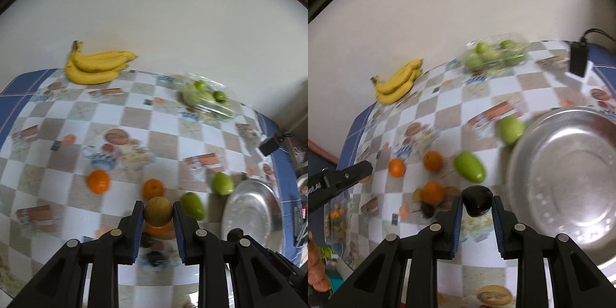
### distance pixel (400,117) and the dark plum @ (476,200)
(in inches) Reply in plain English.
Approximately 14.5 inches.

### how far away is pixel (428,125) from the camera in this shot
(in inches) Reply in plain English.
Depth: 12.7 inches.

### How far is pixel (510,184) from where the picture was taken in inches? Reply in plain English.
I'd estimate 6.5 inches.

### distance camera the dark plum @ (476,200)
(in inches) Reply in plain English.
Around 4.7 inches.

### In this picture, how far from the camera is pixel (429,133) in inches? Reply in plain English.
Estimated at 12.2 inches.

